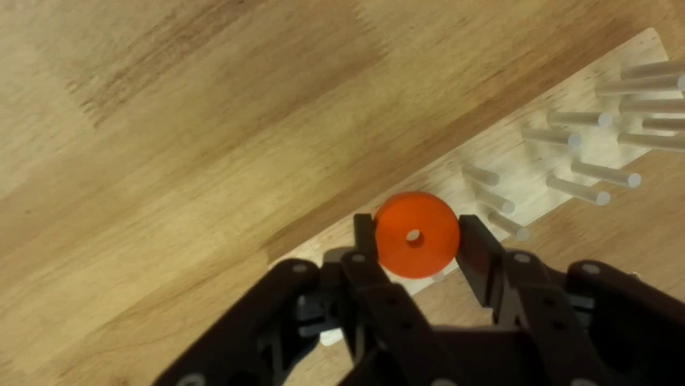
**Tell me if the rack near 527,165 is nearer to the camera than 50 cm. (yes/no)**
Yes

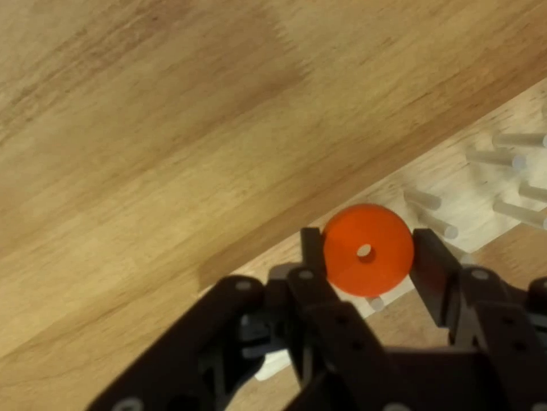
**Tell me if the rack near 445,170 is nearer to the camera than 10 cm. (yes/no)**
No

